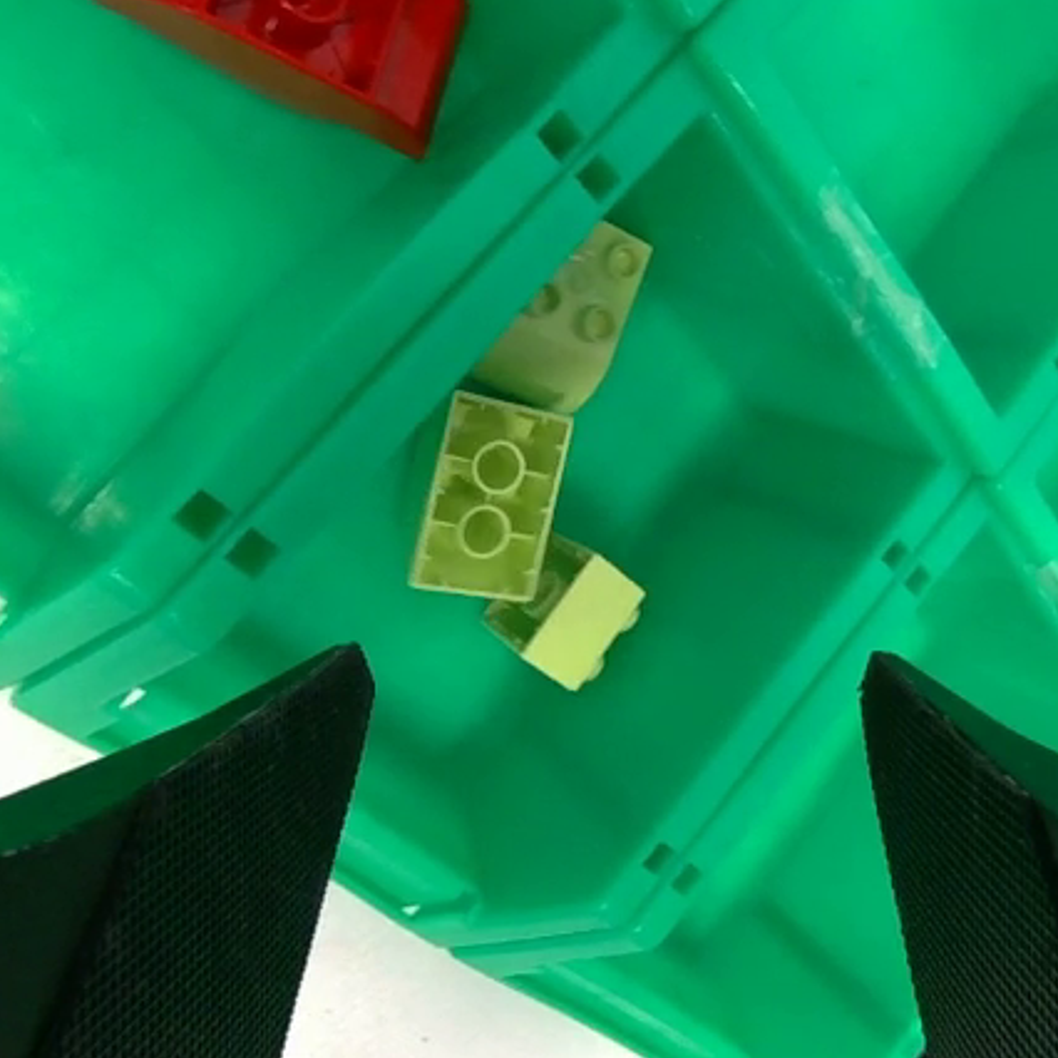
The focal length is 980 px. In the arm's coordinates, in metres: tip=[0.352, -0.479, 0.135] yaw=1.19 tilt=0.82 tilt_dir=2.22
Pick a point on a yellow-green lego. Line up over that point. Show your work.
Yellow-green lego: pixel (500, 455)
Spot straight below the gripper: (435, 551)
Error right in the picture ≈ 0.016 m
Error up in the picture ≈ 0.022 m
Picture right, in the arm's axes = (cos(yaw), sin(yaw)) = (cos(1.19), sin(1.19)) = (0.372, 0.928)
Picture up, in the arm's axes = (-sin(yaw), cos(yaw)) = (-0.928, 0.372)
Move = error right × picture right + error up × picture up = 0.016 × (0.372, 0.928) + 0.022 × (-0.928, 0.372) = (-0.014, 0.023) m
Target = tip + move = (0.352, -0.479) + (-0.014, 0.023) = (0.338, -0.456) m
Length of the move = √((-0.014)² + 0.023²) = 0.027 m
Lined up before moving (within 0.02 m)? 0.027 ≥ 0.02, so no
